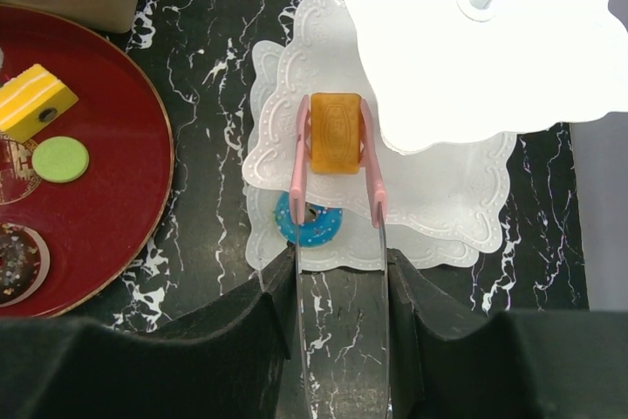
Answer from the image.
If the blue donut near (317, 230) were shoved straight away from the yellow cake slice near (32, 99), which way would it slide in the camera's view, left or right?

right

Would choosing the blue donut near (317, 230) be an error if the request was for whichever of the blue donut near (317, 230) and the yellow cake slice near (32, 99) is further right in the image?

no

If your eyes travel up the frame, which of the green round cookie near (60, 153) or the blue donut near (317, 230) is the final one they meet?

the green round cookie

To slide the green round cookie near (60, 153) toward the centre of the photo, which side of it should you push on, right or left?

left

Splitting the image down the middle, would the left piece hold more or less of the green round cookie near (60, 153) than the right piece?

more

